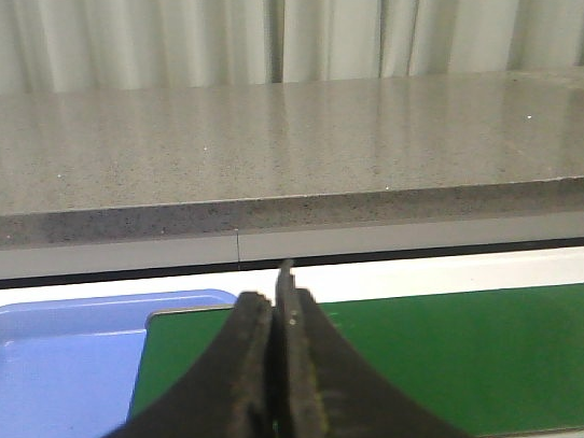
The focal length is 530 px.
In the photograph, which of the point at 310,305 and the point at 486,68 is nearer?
the point at 310,305

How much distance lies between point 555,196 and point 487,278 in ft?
0.417

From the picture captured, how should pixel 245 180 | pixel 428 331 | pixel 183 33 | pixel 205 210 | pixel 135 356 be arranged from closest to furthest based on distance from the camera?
pixel 428 331, pixel 135 356, pixel 205 210, pixel 245 180, pixel 183 33

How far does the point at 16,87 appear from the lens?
1143 mm

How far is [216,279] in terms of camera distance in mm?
623

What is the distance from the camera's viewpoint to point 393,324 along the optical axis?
432 millimetres

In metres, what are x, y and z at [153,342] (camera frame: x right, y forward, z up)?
(-0.110, 0.419, -0.098)

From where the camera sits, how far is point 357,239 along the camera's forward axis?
2.087 feet

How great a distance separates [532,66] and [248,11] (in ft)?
2.278

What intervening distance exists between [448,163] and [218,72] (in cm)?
68.0

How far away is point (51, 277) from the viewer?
0.622 m

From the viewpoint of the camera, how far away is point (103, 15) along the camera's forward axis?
109.6 cm

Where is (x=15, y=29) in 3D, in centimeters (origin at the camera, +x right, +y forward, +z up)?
(-58.7, 110.0, 40.3)

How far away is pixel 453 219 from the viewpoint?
0.631 metres

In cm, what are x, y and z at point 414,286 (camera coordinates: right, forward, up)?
(13.6, 59.7, -7.5)

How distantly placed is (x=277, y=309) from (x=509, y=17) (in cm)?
125.8

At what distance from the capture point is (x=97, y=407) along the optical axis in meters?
0.448

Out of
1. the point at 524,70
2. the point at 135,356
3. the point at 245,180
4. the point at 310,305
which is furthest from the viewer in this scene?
the point at 524,70

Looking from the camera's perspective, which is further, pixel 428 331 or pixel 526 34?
pixel 526 34

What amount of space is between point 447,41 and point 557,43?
0.832ft

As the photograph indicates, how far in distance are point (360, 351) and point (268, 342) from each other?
1.036 feet

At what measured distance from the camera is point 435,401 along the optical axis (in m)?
0.359

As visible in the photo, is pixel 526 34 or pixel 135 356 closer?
pixel 135 356
